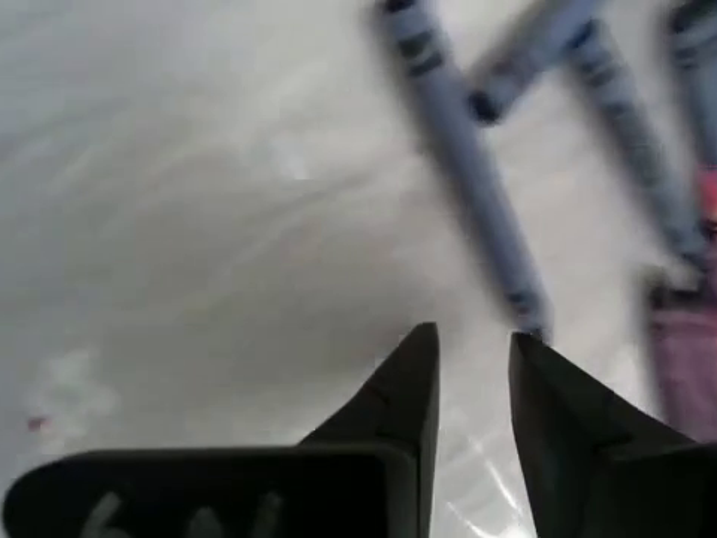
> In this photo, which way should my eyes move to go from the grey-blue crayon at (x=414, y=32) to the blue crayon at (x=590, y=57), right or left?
right
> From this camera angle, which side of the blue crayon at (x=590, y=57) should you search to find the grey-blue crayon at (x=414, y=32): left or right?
left
